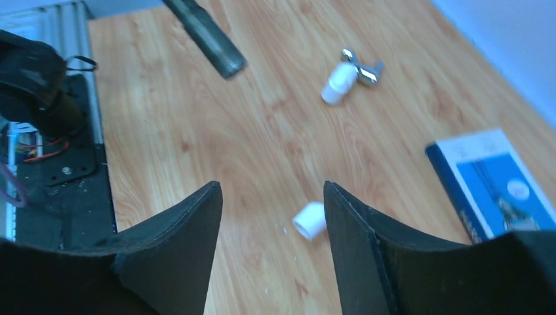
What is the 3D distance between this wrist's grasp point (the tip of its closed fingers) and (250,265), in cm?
24.7

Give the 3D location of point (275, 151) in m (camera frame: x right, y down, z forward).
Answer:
(0.001, -0.007, 0.438)

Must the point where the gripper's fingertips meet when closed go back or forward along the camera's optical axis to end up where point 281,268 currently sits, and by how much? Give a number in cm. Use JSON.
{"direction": "forward", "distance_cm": 21.2}

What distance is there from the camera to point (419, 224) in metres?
0.394

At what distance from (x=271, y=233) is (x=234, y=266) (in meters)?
0.063

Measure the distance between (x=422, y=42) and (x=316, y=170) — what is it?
37.0 centimetres

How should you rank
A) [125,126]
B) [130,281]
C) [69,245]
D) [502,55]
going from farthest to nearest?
[502,55] > [125,126] > [69,245] > [130,281]

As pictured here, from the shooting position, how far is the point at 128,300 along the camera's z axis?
6.1 cm

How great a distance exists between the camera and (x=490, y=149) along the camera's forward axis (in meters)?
0.416

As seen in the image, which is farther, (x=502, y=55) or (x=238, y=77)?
(x=502, y=55)

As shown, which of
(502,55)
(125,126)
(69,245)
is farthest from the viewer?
(502,55)

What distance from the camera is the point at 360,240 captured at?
0.280 ft

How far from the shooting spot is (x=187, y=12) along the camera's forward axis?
0.169m

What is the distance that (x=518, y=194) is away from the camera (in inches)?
15.25

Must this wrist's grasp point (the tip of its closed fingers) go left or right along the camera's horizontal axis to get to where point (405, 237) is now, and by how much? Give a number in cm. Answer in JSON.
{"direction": "right", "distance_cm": 4.1}

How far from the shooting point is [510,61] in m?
0.532

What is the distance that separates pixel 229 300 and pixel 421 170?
0.333m

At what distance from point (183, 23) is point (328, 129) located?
1.060 feet

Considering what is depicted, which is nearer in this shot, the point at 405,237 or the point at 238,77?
the point at 405,237

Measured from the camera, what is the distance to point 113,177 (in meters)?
0.408

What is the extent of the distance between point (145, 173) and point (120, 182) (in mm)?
36

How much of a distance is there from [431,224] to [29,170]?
0.579 metres

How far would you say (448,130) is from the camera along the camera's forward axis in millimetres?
467

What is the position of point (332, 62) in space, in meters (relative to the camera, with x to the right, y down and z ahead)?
(0.108, -0.175, 0.527)

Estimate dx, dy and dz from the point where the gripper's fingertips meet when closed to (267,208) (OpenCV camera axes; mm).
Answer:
(-4, 56, 248)

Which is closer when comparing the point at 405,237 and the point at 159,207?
the point at 405,237

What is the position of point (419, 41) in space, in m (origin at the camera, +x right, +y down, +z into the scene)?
(0.292, -0.230, 0.562)
